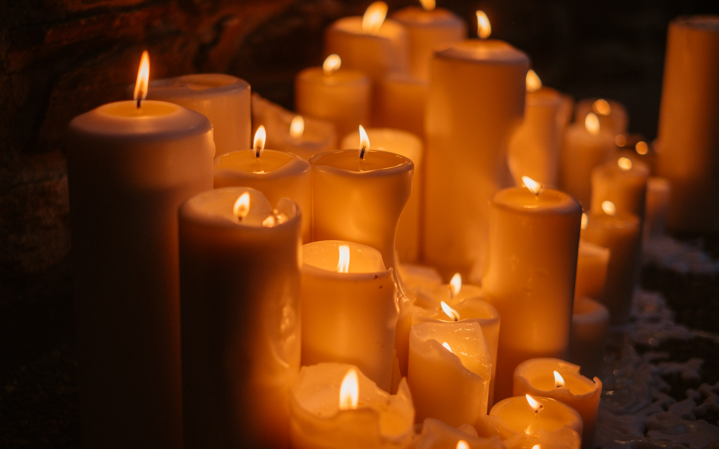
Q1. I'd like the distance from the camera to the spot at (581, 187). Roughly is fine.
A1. The spot at (581, 187) sits about 93 centimeters away.

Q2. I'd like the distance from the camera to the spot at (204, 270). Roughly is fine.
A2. The spot at (204, 270) sits about 53 centimeters away.

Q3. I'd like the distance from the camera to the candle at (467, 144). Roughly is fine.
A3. The candle at (467, 144) sits about 74 centimeters away.

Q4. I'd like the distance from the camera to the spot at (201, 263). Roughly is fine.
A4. The spot at (201, 263) sits about 53 centimeters away.

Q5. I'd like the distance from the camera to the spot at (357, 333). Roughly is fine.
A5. The spot at (357, 333) sits about 57 centimeters away.

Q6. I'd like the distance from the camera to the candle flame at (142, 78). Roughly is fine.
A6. The candle flame at (142, 78) sits about 58 centimeters away.

